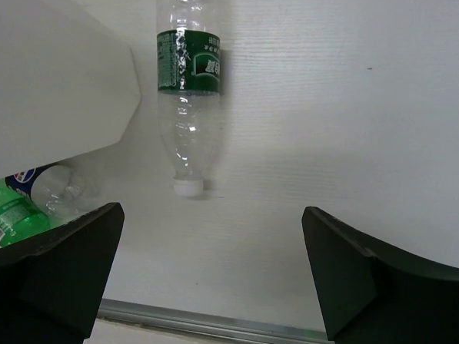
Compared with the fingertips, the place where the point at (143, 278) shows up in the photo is lower.
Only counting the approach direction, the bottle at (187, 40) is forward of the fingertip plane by 0.185 m.
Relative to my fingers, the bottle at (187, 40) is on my left.
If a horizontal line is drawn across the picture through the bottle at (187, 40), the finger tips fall below it.
